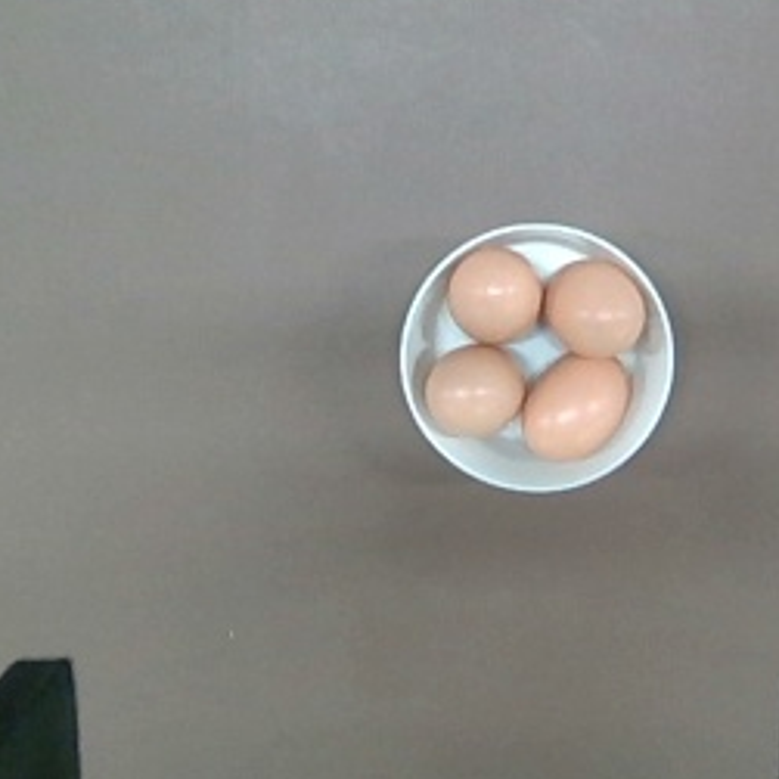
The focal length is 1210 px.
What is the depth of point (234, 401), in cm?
57.6
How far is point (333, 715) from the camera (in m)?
0.60
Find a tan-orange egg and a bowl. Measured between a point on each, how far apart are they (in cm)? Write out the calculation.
Tan-orange egg: at (473, 389), depth ≈ 52.3 cm
Bowl: at (495, 460), depth ≈ 54.1 cm
Offset in the image plane ≈ 3.5 cm
Depth offset = 54.1 − 52.3 = 1.8 cm
Total distance = √(offset in the image plane² + depth offset²) = √(3.5² + 1.8²) = 3.9 cm
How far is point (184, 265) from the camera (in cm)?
56.8
